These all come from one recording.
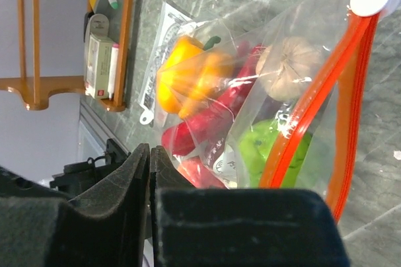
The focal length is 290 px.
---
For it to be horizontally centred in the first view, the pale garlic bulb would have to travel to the left.
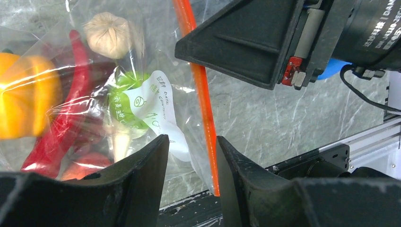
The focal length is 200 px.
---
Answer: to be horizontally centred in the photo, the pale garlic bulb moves right.
